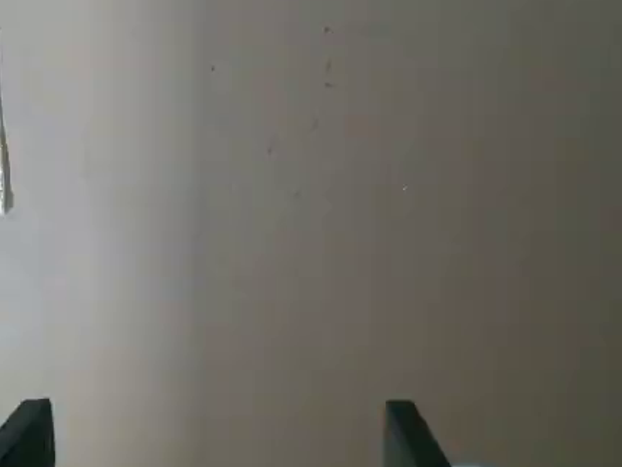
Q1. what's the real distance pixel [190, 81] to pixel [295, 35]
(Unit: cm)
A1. 11.7 centimeters

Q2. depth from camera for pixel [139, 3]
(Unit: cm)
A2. 54.6 centimeters

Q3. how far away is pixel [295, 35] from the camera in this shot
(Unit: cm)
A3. 56.3 centimeters

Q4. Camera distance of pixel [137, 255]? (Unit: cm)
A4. 59.6 centimeters

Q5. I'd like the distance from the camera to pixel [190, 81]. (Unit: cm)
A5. 56.5 centimeters

